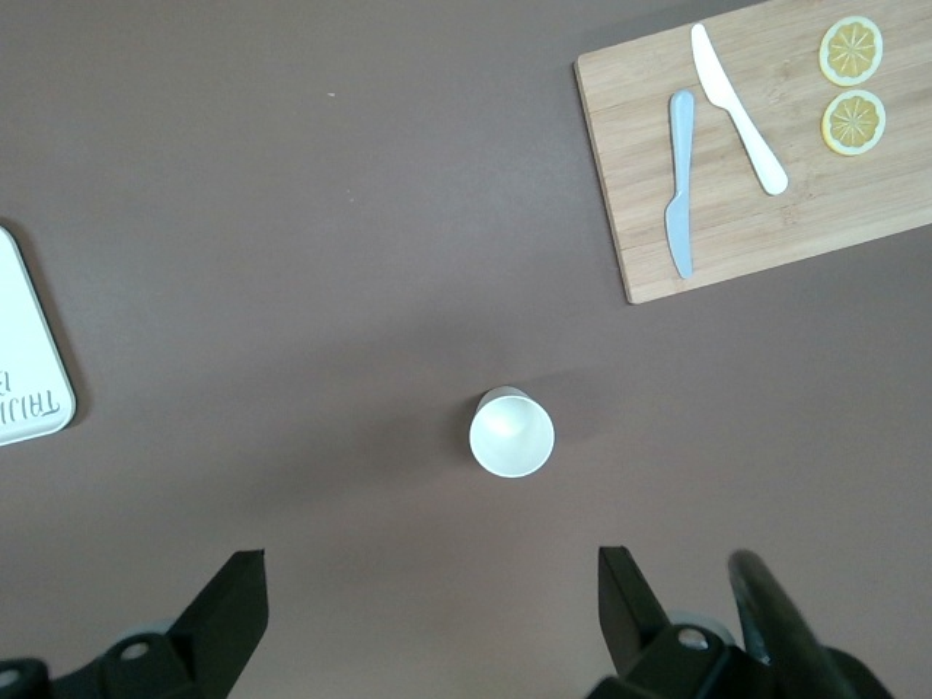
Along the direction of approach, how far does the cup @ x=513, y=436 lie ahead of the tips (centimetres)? 39.9 centimetres along the approach axis.
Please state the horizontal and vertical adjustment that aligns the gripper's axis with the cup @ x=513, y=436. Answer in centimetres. Go 5.9 centimetres to the right and 7.2 centimetres down.
